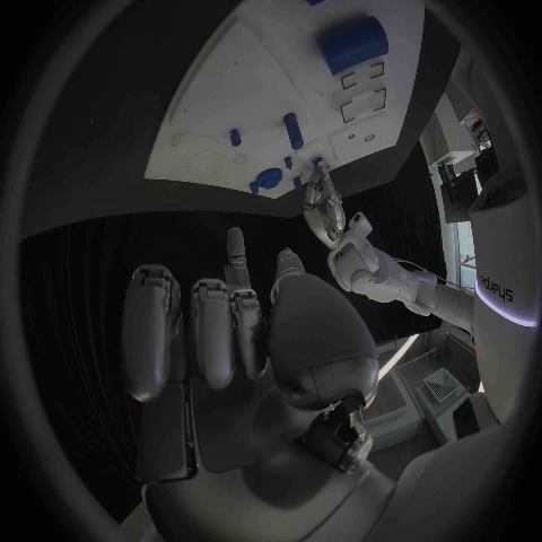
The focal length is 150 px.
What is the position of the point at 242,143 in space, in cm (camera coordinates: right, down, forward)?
(-3.5, -14.4, 18.6)

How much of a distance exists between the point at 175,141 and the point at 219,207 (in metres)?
0.27

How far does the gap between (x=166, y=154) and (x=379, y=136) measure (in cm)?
38.6

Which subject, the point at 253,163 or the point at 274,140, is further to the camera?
the point at 253,163

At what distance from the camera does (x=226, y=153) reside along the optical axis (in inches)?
8.25

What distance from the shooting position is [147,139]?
128 mm

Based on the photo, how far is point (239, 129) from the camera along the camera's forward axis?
0.517 feet

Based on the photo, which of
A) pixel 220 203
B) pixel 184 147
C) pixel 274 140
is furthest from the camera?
pixel 220 203

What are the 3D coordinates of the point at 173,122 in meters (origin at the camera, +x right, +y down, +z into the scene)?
(-0.097, -0.123, 0.111)

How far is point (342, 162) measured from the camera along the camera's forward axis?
0.32m

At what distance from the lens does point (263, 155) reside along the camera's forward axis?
0.809 feet

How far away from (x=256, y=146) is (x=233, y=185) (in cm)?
13.5

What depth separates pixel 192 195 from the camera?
1.004 feet

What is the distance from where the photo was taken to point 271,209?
603mm

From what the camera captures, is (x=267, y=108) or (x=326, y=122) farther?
(x=326, y=122)

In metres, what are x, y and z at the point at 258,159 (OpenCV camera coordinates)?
(-0.017, -0.165, 0.255)

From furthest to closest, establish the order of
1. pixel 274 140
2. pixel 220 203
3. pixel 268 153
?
pixel 220 203 → pixel 268 153 → pixel 274 140

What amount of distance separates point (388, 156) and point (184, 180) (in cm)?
52.8

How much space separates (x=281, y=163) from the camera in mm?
288

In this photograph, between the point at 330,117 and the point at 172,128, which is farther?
the point at 330,117

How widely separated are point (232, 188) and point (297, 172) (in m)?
0.16

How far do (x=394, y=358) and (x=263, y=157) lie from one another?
6.180 ft

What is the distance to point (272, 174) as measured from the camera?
0.987 ft
